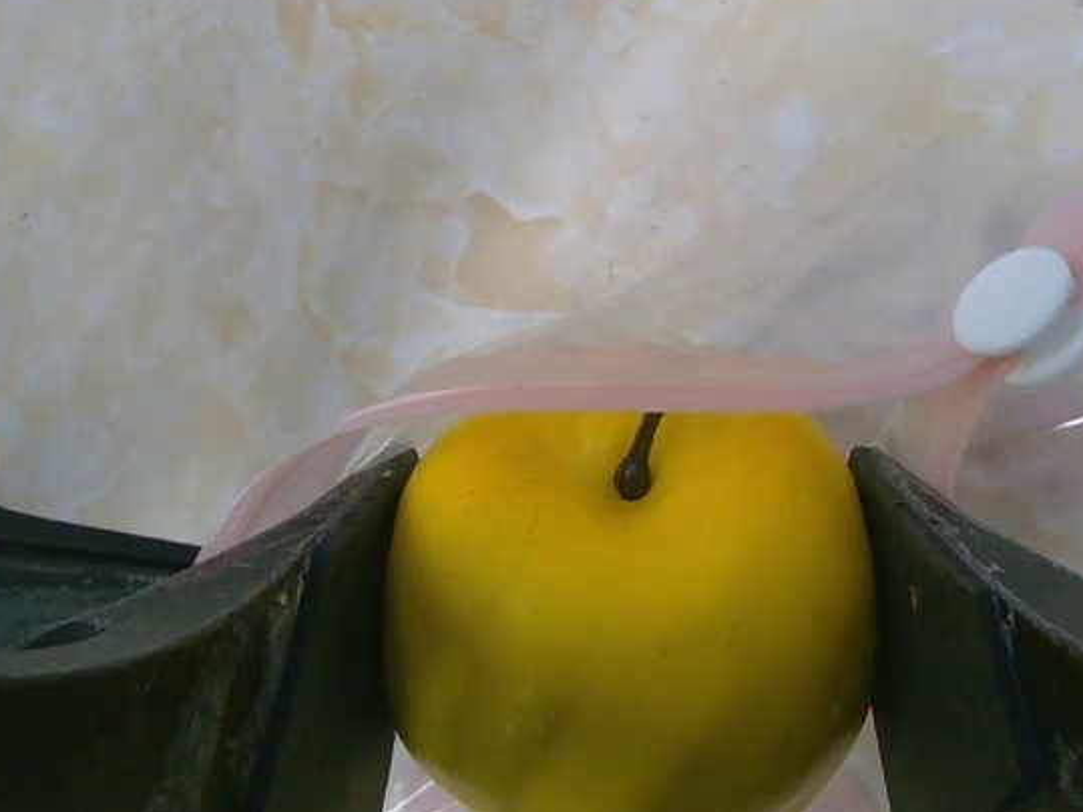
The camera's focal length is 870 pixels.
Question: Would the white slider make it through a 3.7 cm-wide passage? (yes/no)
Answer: Yes

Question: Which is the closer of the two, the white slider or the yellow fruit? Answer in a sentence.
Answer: The yellow fruit is closest.

